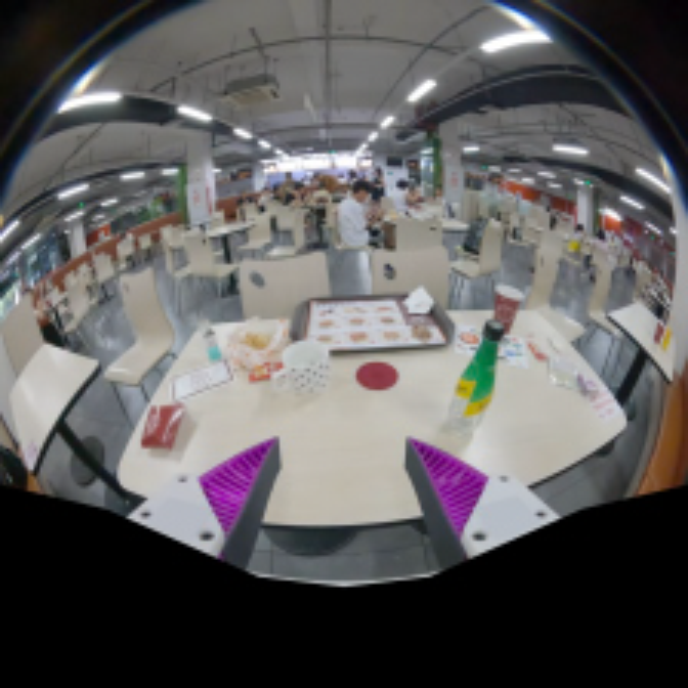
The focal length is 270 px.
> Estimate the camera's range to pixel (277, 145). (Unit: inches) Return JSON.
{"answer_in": 224.5}
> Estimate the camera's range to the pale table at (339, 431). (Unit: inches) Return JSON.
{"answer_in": 17.8}
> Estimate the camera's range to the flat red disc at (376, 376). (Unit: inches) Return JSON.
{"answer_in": 22.4}
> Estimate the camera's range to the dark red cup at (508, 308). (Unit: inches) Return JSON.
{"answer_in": 25.3}
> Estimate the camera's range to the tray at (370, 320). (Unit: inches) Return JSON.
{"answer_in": 29.6}
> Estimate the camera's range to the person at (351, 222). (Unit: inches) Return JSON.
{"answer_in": 94.1}
